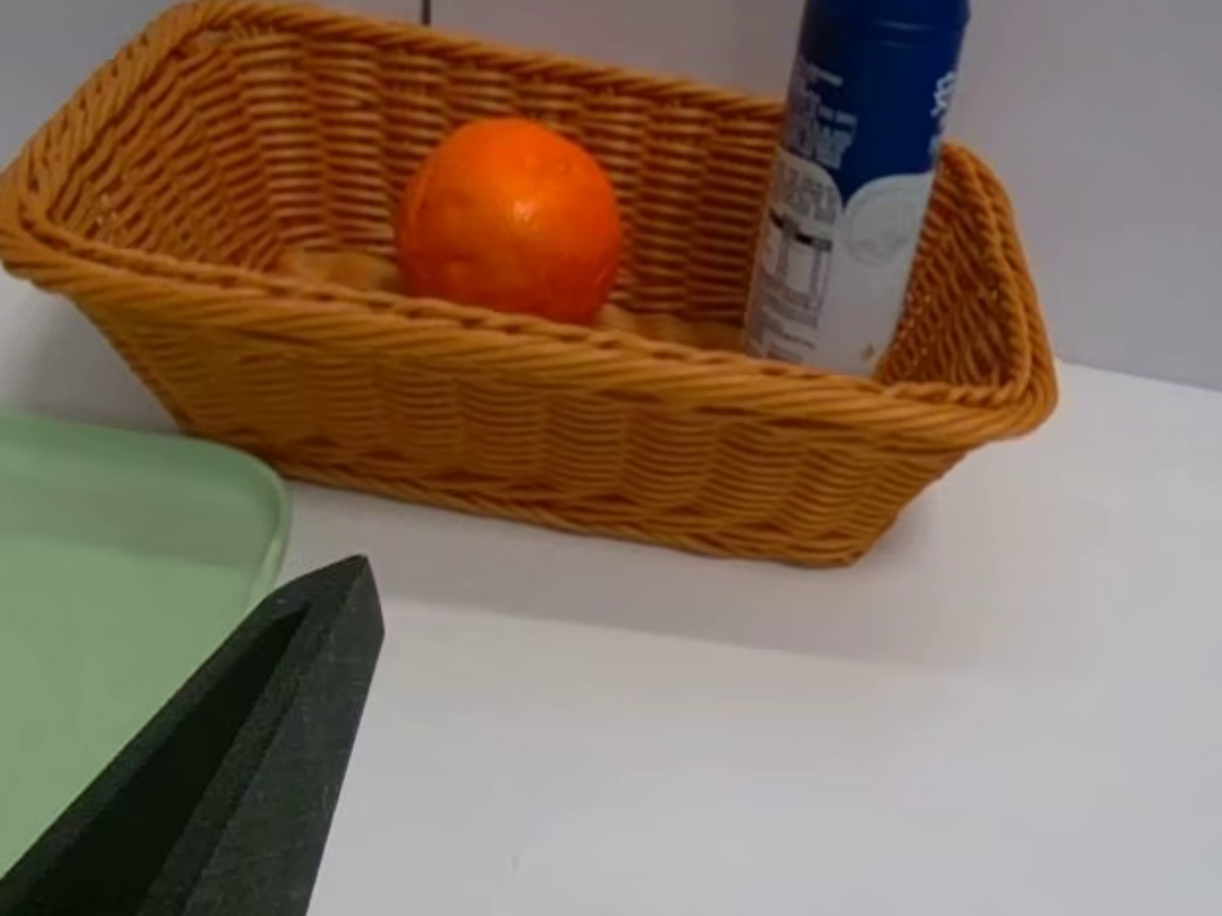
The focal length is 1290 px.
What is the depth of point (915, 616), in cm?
41.6
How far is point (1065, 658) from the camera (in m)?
0.416
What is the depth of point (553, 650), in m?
0.374
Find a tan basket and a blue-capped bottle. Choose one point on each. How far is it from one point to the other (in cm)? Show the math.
Tan basket: pixel (198, 192), depth ≈ 42.4 cm
Blue-capped bottle: pixel (881, 34), depth ≈ 34.4 cm
Difference across the image ≈ 21.9 cm
Depth difference = 42.4 − 34.4 = 8.0 cm
Straight-line distance = √(difference across the image² + depth difference²) = √(21.9² + 8.0²) = 23.3 cm
